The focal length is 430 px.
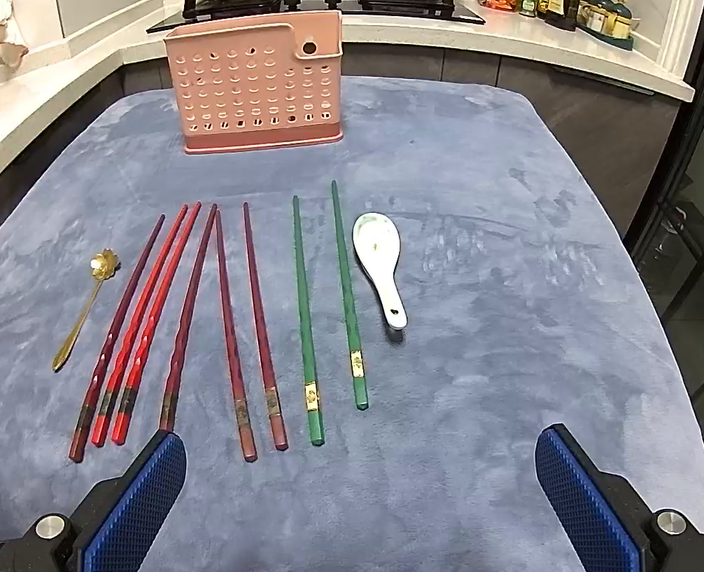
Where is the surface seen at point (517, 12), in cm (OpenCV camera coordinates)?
(47.5, -81.0, 102.4)

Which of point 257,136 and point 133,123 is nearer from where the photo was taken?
point 257,136

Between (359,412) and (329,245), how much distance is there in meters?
0.153

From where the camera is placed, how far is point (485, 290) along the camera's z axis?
1.058 feet

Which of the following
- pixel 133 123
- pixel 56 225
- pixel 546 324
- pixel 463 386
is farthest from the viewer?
pixel 133 123

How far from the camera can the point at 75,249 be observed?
0.360 meters

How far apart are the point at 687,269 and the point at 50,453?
1344 millimetres

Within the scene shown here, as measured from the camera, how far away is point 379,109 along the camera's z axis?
1.783 feet

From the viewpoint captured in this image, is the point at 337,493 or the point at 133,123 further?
the point at 133,123

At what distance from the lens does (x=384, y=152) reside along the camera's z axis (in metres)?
0.463

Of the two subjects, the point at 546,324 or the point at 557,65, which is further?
the point at 557,65

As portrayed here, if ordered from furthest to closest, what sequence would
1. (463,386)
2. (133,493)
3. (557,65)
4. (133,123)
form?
(557,65), (133,123), (463,386), (133,493)

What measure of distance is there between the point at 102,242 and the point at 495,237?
363mm

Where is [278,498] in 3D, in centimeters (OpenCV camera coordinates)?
(-4.1, 11.6, 21.6)

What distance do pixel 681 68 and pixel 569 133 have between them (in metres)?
0.402

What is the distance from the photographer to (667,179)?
0.929m

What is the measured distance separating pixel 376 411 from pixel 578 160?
37.53 inches

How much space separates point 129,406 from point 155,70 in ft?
2.627

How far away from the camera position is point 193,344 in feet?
0.941

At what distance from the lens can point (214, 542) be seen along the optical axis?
19.6 cm

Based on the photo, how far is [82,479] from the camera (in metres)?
0.214

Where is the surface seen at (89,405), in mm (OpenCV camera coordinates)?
(-179, 78, 248)

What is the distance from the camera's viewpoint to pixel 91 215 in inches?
15.54
